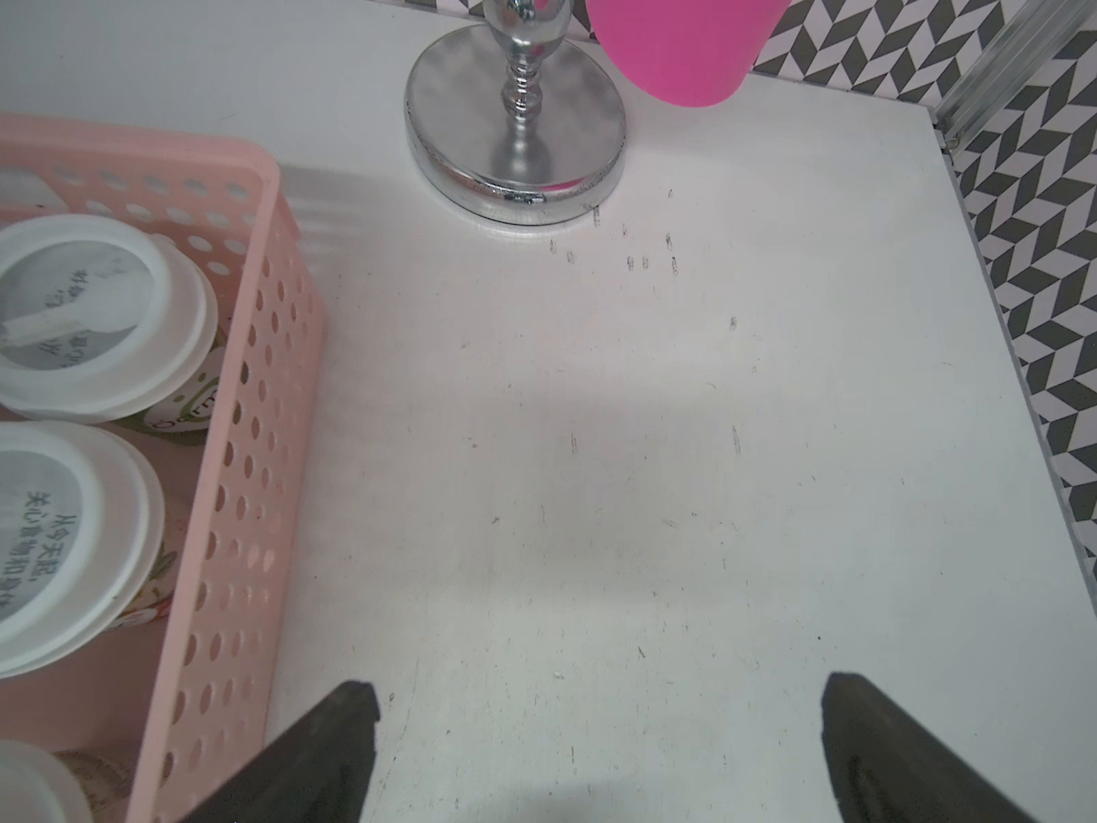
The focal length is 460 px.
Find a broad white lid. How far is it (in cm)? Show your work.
Pixel: (95, 375)
Edge pixels: (69, 419), (86, 215)
Apparent span = √((86 - 69)² + (419 - 215)²) = 205 px
Physical span ≈ 7.0 cm
Depth = focal length · physical span / apparent span = 460 · 7.0 / 205 = 15.7 cm
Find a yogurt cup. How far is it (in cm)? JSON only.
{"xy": [27, 558], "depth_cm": 14.2}
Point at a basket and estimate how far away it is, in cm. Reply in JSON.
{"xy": [196, 190], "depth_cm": 18.6}
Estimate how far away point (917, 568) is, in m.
0.28
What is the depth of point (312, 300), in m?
0.23
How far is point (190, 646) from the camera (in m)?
0.13
